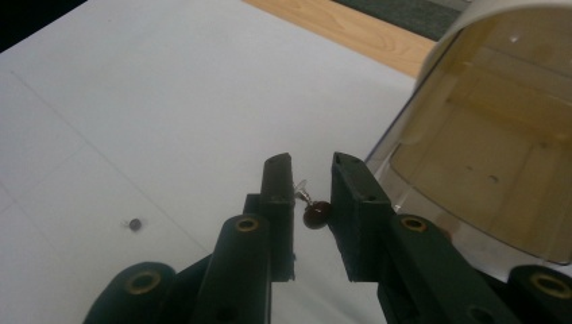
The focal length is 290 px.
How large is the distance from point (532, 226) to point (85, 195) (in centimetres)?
42.4

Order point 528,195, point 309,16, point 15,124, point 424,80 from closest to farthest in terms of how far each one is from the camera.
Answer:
point 424,80 < point 528,195 < point 15,124 < point 309,16

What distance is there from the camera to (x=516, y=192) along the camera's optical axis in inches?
10.23

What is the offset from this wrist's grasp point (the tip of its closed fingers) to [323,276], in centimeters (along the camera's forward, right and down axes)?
(14.3, 2.4, 9.3)

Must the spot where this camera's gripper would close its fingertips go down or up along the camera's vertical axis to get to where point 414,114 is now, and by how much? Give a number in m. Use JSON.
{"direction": "up", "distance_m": 0.038}

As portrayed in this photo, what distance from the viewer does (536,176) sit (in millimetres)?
265

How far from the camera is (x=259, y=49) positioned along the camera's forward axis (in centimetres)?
39.4

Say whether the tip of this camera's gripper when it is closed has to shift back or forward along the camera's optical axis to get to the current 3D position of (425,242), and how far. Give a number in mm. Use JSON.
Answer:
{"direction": "back", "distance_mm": 49}

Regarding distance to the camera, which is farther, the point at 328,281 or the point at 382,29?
the point at 382,29

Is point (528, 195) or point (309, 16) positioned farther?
point (309, 16)

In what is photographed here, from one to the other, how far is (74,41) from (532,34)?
54.8 centimetres

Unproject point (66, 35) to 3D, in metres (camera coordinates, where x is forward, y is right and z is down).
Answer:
(0.433, -0.325, -0.187)

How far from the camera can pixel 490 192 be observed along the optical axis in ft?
0.859

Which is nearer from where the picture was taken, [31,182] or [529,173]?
[529,173]

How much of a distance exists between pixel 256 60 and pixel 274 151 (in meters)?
0.142

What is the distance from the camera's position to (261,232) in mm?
68

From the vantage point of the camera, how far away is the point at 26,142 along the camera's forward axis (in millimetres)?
346

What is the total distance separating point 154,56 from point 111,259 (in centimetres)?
27.0

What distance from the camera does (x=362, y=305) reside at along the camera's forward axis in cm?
24.2

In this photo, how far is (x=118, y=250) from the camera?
10.93 inches

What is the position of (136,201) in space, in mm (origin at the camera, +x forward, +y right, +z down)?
(300, -153, 41)

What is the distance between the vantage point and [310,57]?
381mm

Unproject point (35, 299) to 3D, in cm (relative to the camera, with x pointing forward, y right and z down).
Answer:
(26.2, -22.4, 12.4)

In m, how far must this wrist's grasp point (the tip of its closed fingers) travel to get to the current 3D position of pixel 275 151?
0.207

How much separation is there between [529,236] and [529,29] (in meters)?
0.169

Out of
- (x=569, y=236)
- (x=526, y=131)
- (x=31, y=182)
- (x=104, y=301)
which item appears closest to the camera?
(x=104, y=301)

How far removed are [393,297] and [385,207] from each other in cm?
2.1
